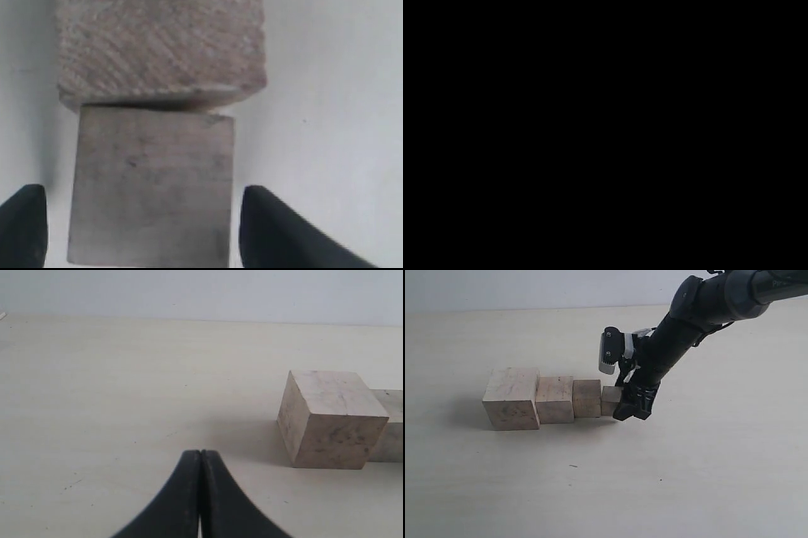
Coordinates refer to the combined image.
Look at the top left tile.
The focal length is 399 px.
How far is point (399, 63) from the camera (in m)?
0.14
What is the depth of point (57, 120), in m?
0.14
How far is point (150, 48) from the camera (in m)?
0.09
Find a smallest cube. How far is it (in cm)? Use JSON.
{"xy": [150, 188], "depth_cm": 9.4}
